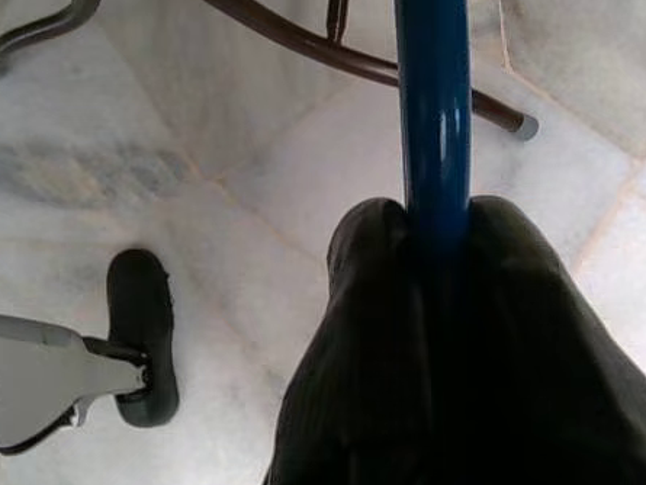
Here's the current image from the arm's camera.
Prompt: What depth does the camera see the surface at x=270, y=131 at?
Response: 62.7 centimeters

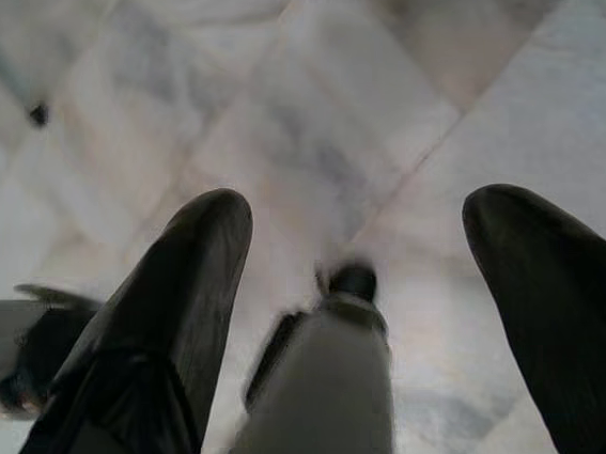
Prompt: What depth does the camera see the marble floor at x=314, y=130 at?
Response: 62.2 centimeters

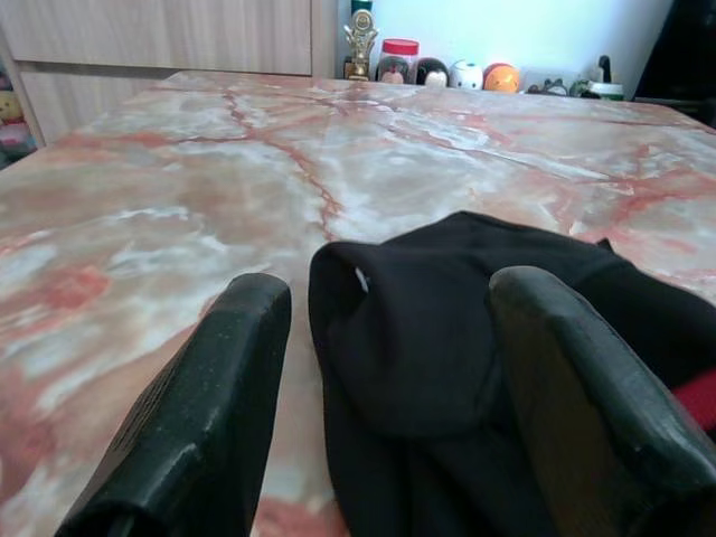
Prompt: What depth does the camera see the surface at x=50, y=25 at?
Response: 77.6 centimeters

